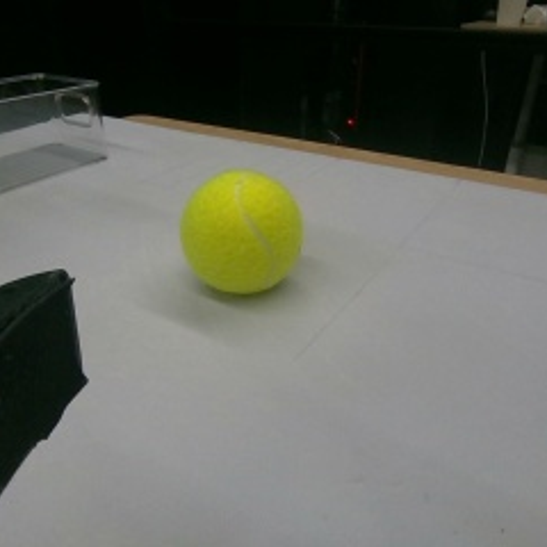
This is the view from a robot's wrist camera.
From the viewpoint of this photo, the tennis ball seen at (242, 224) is 0.238 metres away.
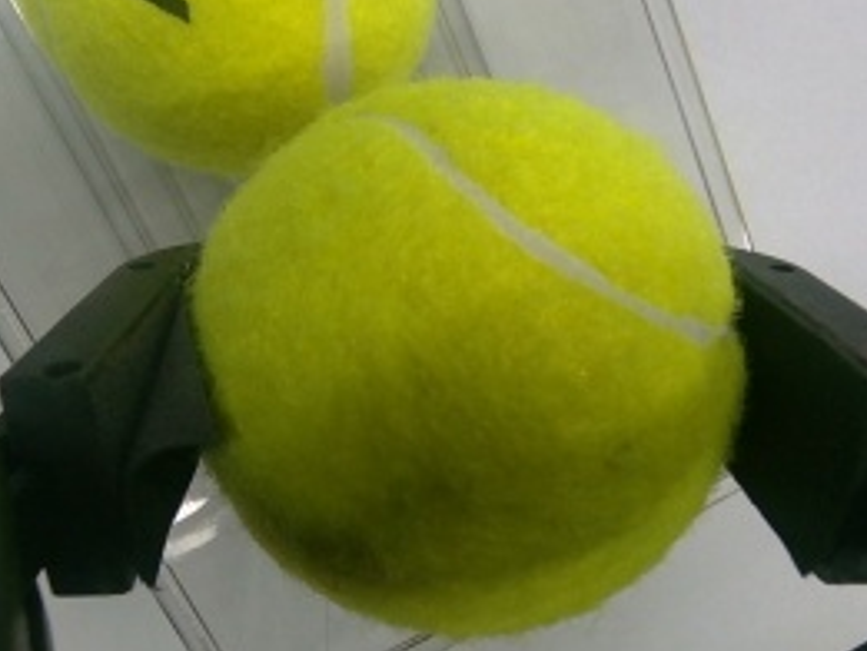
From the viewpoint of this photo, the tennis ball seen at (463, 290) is 0.070 metres away.
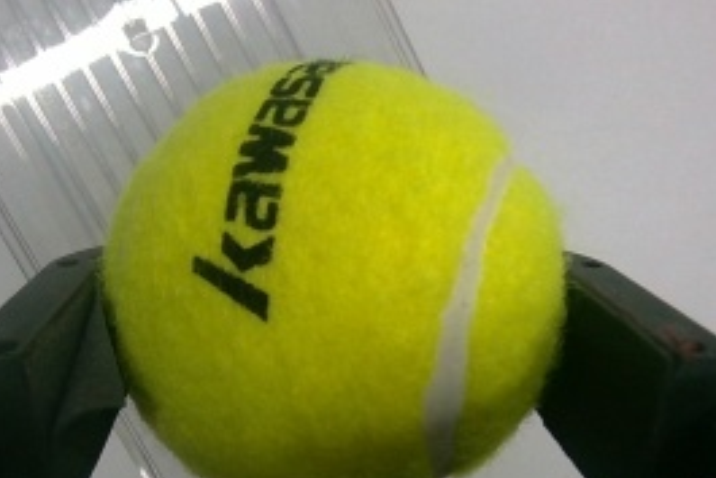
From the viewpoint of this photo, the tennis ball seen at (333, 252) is 0.071 metres away.
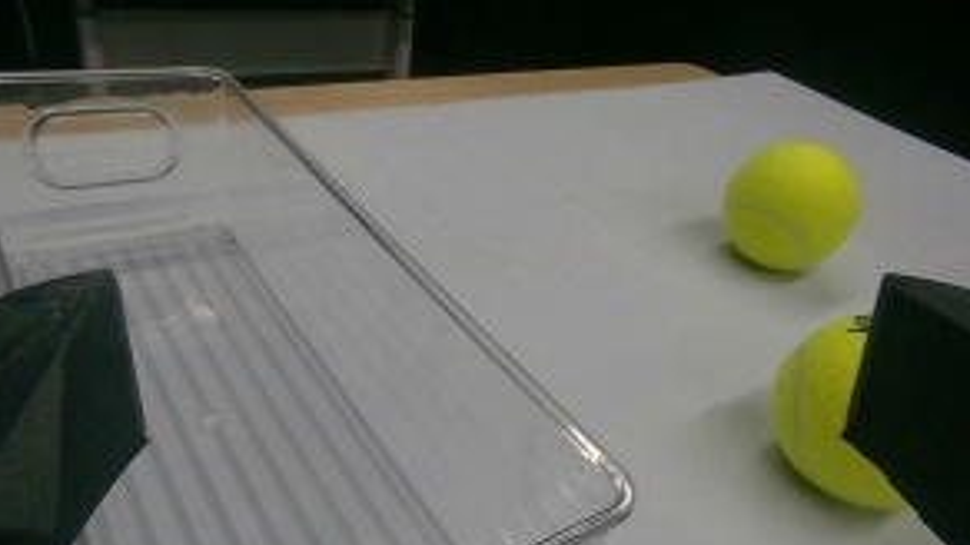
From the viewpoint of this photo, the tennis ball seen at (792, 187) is 0.349 metres away.
